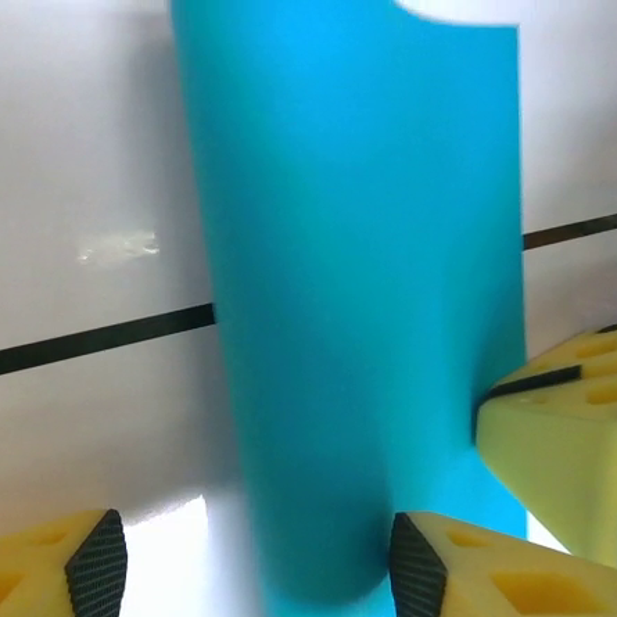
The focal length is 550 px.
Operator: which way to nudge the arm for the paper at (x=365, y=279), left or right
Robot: right
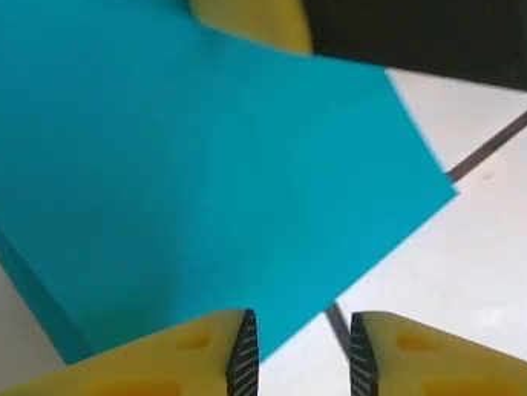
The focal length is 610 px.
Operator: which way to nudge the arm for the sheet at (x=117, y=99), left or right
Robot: left
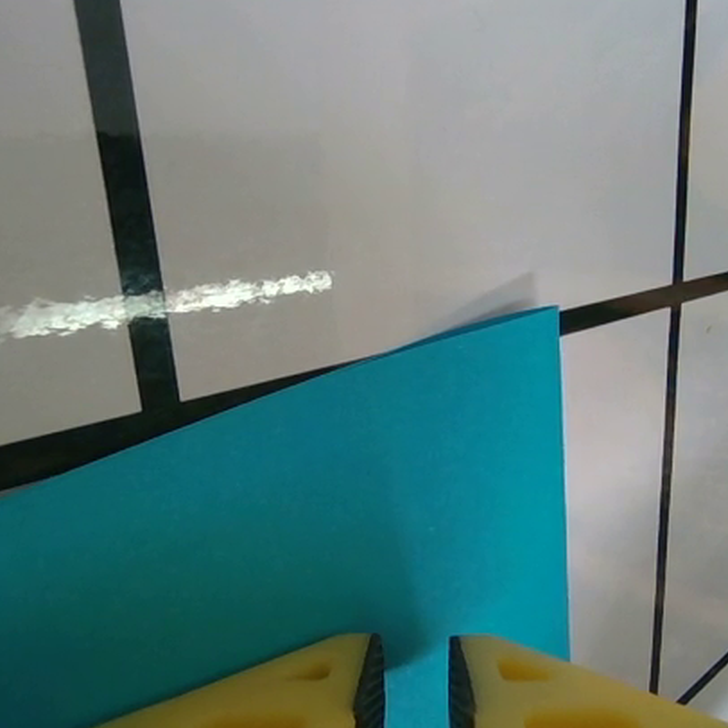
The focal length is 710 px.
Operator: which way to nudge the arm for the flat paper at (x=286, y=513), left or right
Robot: left
